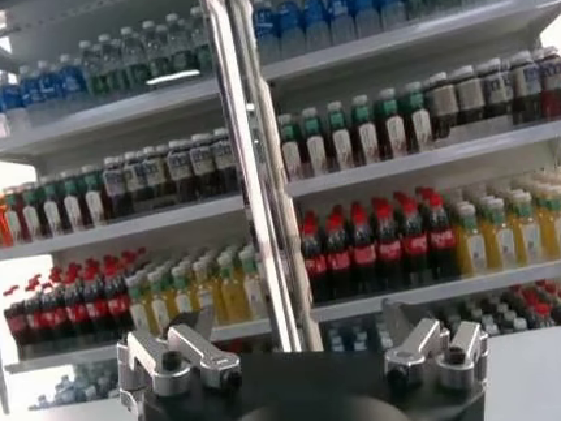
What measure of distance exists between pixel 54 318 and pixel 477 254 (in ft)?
4.081

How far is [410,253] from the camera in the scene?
1151mm

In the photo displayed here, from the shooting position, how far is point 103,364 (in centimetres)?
150.0

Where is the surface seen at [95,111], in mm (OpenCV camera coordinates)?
(-547, -292, 1292)

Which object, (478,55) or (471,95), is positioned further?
(478,55)

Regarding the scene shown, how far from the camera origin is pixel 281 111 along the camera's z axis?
1.494 metres

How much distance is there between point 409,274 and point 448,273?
0.339ft

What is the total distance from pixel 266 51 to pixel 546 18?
823 millimetres

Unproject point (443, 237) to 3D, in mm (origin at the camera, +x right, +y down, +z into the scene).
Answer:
(431, 73, 1133)

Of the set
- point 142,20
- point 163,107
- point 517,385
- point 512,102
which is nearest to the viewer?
point 517,385

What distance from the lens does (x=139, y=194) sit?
1.303 m

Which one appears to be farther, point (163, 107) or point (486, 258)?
point (163, 107)

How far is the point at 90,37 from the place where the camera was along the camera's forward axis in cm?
158.7

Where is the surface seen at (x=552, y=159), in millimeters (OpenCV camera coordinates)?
(895, -167, 1399)

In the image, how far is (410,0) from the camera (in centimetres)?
118.1

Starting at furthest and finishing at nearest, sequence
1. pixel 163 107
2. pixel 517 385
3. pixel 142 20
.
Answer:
1. pixel 142 20
2. pixel 163 107
3. pixel 517 385

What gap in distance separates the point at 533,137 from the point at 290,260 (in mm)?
695

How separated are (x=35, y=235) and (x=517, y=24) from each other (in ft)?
5.188

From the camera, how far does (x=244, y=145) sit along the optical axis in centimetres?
108.8

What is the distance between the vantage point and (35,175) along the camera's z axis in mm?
1721

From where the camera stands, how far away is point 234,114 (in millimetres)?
1080

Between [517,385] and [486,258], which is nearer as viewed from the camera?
[517,385]

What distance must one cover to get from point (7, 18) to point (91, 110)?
0.517 m
